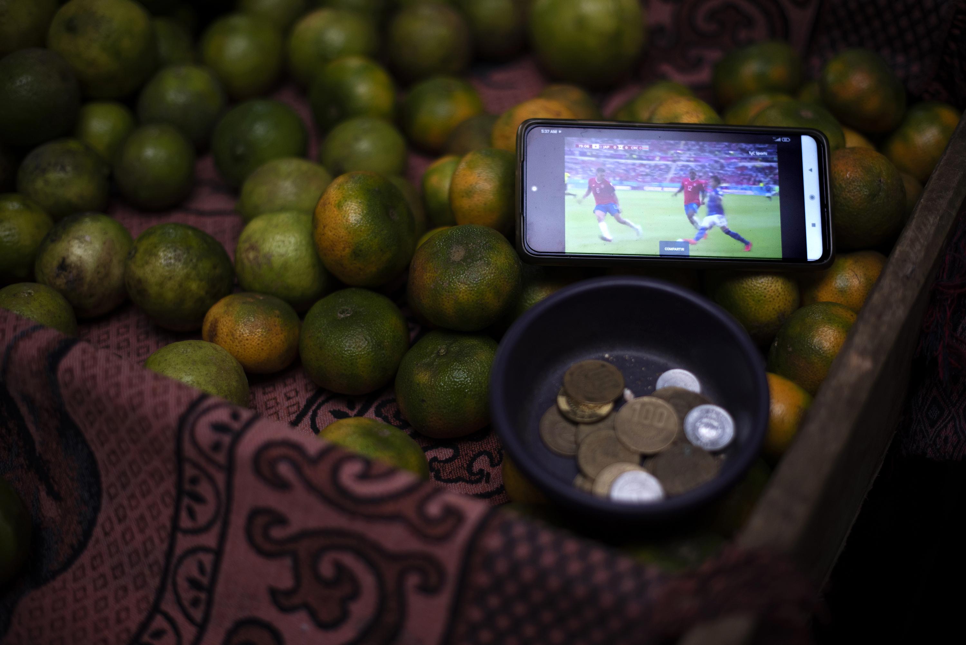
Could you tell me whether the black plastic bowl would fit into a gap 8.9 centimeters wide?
No.

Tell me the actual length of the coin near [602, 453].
Roughly 2.8 centimeters at its longest.

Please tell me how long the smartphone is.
Around 16.6 centimeters long.

